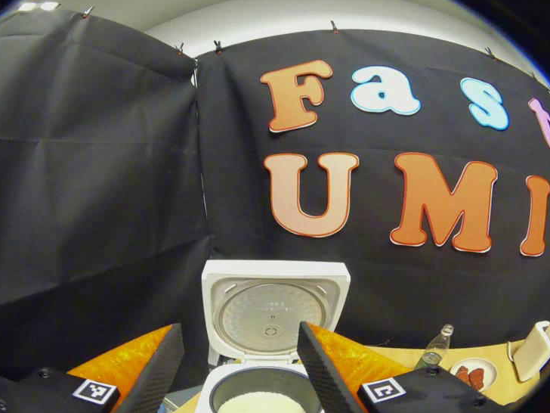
[INFO] depth reading for the rice cooker at column 261, row 402: 35.2 cm
[INFO] farther from viewpoint the spot at pixel column 316, row 74 vs the spot at pixel column 433, row 141: the spot at pixel column 316, row 74
[INFO] true distance the rice cooker at column 261, row 402 to the spot at pixel column 223, row 116: 116.2 cm
[INFO] the spot at pixel column 223, row 116-the spot at pixel column 285, row 131 closer to camera: the spot at pixel column 285, row 131
[INFO] farther from camera (the spot at pixel column 60, row 270 vs the spot at pixel column 184, row 94): the spot at pixel column 184, row 94
[INFO] depth at the spot at pixel column 185, row 277: 86.8 cm
